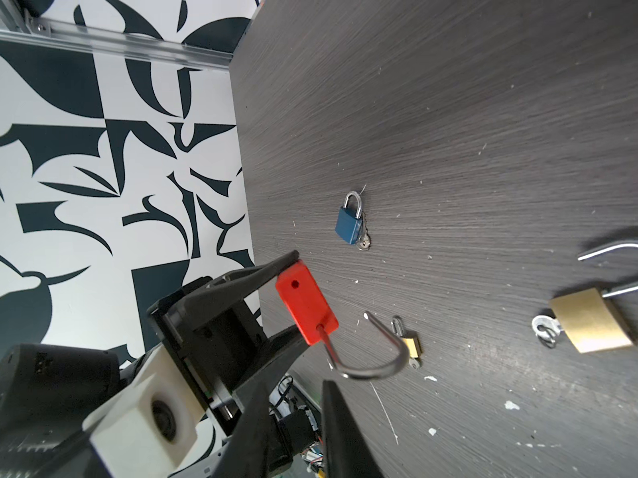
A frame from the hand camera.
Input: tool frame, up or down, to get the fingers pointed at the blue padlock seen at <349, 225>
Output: down
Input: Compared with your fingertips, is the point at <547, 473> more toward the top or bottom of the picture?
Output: bottom
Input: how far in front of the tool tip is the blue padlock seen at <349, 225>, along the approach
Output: approximately 26.1 cm
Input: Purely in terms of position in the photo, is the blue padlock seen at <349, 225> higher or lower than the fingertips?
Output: higher
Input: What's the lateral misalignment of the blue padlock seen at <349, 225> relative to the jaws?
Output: right: 7.2 cm
